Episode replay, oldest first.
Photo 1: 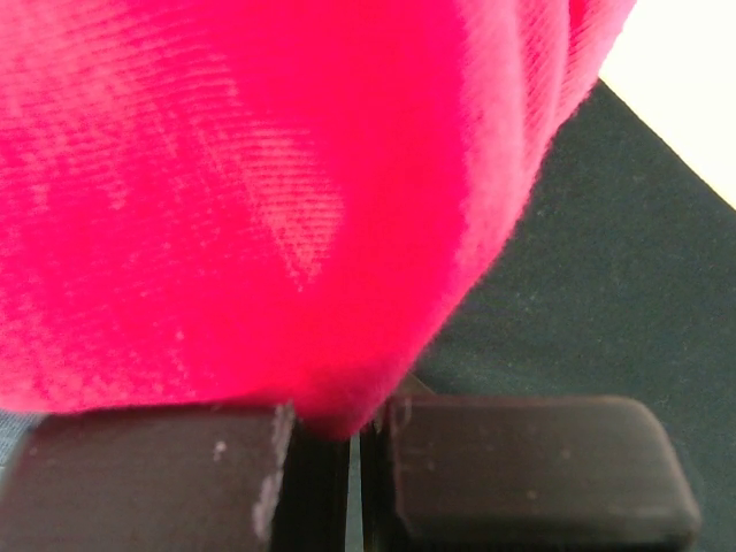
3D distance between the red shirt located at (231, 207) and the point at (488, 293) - 127 mm.
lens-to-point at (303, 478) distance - 44 mm.
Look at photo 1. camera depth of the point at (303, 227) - 75 mm.
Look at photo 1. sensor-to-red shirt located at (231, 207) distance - 73 mm.
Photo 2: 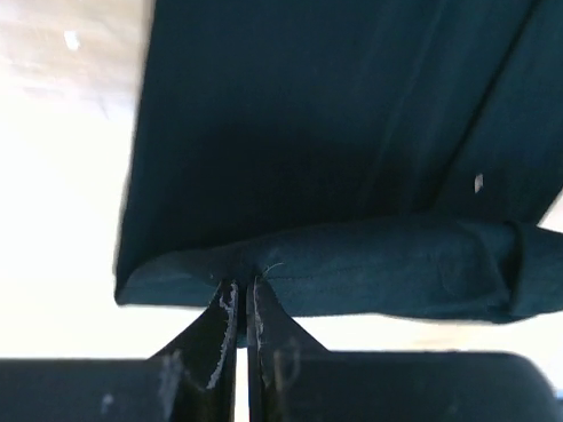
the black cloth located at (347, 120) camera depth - 230 mm.
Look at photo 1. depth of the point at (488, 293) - 178 mm.
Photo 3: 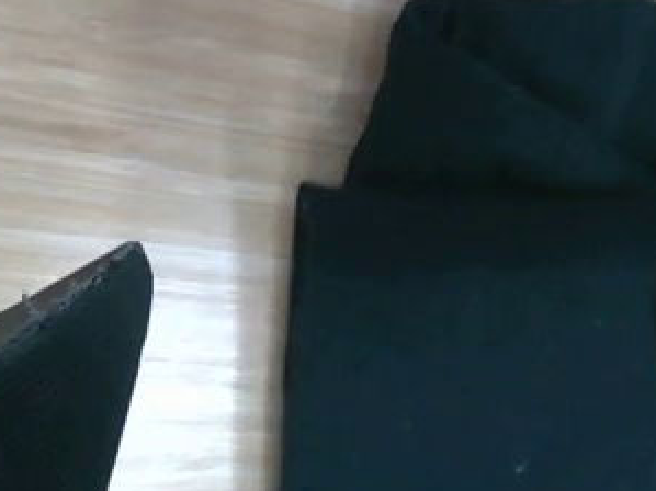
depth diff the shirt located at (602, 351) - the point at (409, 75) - 31 mm.
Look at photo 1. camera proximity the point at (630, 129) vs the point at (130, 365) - The point at (130, 365).
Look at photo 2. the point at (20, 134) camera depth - 183 mm.
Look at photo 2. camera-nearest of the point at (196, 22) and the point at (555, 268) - The point at (196, 22).
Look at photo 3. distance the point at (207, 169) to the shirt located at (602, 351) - 107 mm.
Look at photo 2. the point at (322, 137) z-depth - 231 mm.
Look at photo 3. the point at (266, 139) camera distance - 187 mm.
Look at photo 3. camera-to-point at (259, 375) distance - 208 mm.
